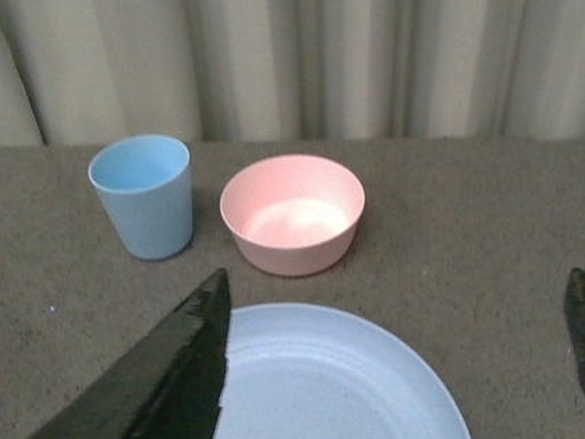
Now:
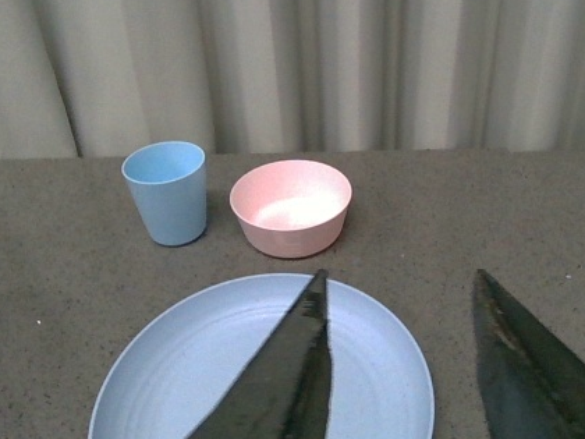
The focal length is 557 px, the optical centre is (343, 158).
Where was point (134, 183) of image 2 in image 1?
[104, 191]
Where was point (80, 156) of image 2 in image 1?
[45, 144]
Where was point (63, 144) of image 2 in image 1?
[25, 129]
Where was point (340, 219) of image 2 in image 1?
[351, 231]
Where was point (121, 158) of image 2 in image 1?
[92, 148]
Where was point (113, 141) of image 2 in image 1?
[83, 126]
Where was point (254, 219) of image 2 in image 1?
[248, 231]
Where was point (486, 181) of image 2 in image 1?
[514, 178]
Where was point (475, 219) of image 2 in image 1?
[505, 225]
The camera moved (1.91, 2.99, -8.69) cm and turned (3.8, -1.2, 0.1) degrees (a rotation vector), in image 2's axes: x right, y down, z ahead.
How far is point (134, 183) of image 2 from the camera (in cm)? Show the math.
Match in image 1: (104, 191)
Lens distortion: small
With the camera's turn undone = (104, 191) rotated by (-3.8, 1.2, -0.1) degrees = (116, 228)
Disparity in y = 228 - 183 = 45 px
Pixels from centre = 228 - 158 = 70 px
Depth = (focal length · move down - pixels from centre · move ahead) / disparity = (557 · 2.99 - 70 · (-8.69)) / 45 = (1665.43 - (-608.3)) / 45 = 2273.73 / 45 = 50.5 cm
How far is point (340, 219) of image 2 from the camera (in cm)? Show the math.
Match in image 1: (351, 231)
Lens distortion: small
With the camera's turn undone = (351, 231) rotated by (-3.8, 1.2, -0.1) degrees = (363, 269)
Disparity in y = 269 - 219 = 50 px
Pixels from centre = 269 - 158 = 111 px
Depth = (focal length · move down - pixels from centre · move ahead) / disparity = (557 · 2.99 - 111 · (-8.69)) / 50 = (1665.43 - (-964.59)) / 50 = 2630.02 / 50 = 52.6 cm
